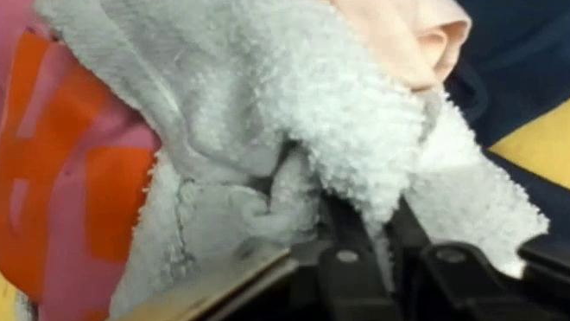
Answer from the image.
The grey towel located at 257,54 from the surface at 169,97, distance in cm? Roughly is fine.

3 cm

Work out how far the surface at 405,213 is from the surface at 294,86. (Unit: cm) Roughly is fine.

4 cm

Please report the distance between the lens and the surface at 453,259. (Unit: cm) Roughly is fine.

12 cm

Is the separation between the grey towel located at 257,54 and the camera under 19 cm?

yep

If you stretched a string from the surface at 91,94 straight to the surface at 453,259, how long would it be in cm? Roughly is fine.

12 cm

Please tell me the depth of the surface at 526,133 as seen from the camera. (Unit: cm) Roughly is fine.

27 cm

